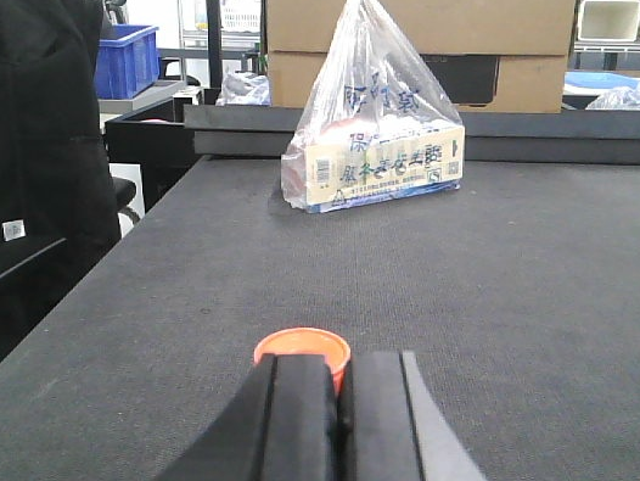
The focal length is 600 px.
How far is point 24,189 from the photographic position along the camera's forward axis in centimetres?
93.9

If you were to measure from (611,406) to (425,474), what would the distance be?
0.34 meters

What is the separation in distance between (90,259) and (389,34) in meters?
0.61

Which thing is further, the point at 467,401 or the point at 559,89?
the point at 559,89

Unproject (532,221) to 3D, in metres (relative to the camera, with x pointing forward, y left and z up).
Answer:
(0.673, -0.238, 0.022)

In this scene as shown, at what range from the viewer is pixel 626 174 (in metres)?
0.86

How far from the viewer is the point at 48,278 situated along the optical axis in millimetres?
964

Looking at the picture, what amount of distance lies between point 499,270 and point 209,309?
26.1 cm

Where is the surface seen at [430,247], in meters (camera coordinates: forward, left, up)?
(0.602, -0.110, -0.007)

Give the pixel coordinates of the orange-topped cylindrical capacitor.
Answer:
[301, 345]

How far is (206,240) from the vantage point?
0.62 meters

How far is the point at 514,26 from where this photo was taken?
865 mm

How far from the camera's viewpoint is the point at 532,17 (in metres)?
0.86

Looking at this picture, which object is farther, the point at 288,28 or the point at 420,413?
the point at 288,28

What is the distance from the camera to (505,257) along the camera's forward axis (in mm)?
579

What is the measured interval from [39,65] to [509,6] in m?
0.70

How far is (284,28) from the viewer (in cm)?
85.5

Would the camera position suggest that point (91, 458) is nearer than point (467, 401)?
Yes
